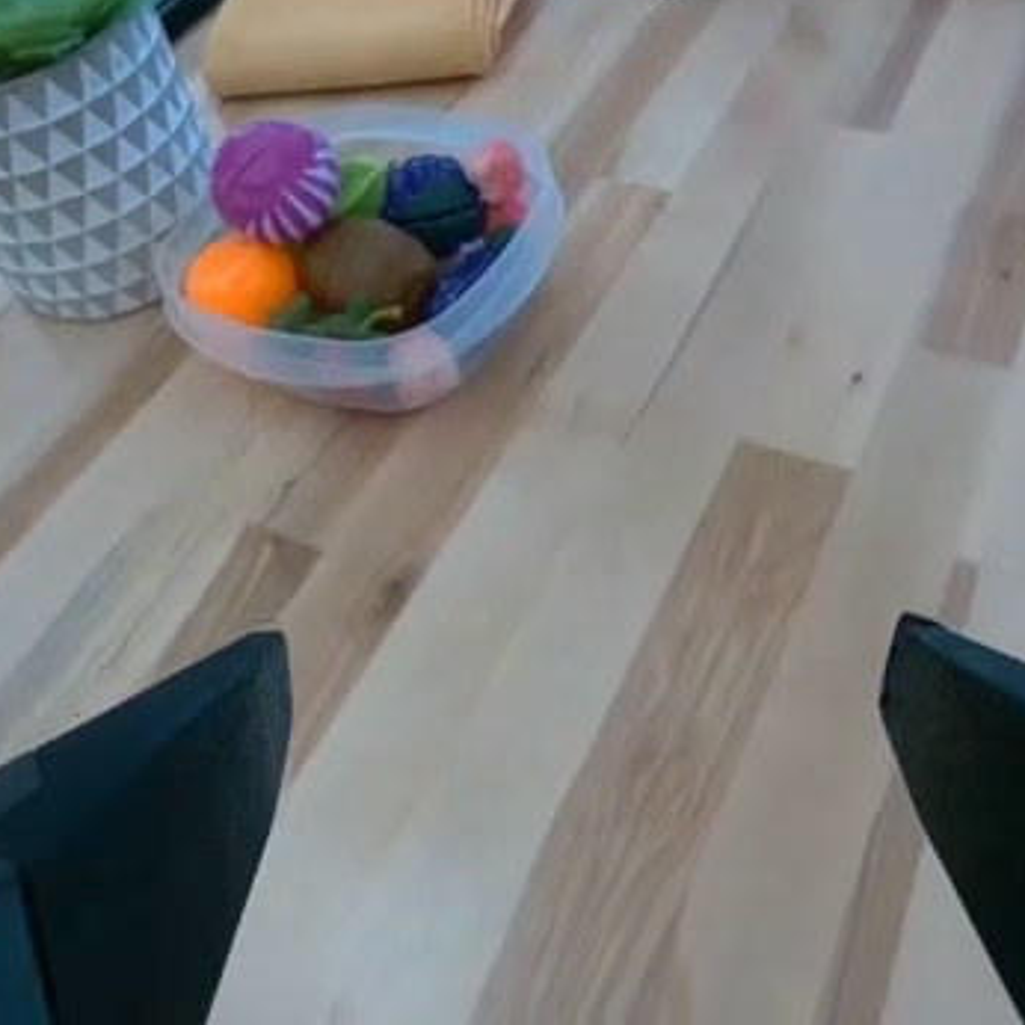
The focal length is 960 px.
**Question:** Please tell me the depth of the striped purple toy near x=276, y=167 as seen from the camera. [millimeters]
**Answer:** 411 mm

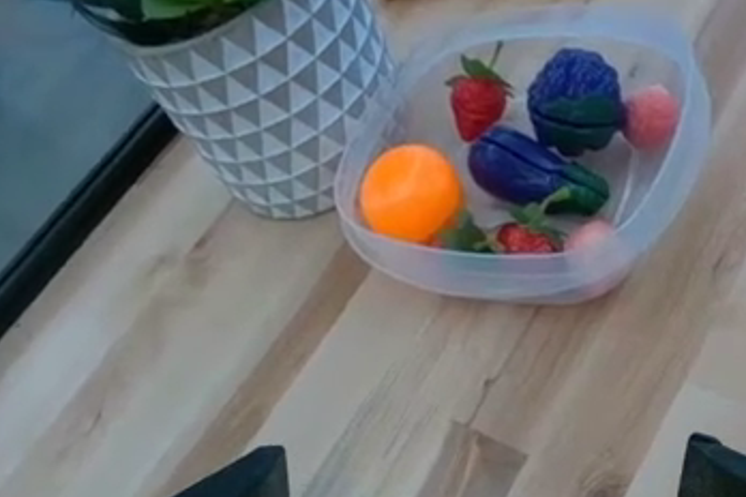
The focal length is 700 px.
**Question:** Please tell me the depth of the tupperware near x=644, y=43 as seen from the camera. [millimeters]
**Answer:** 337 mm

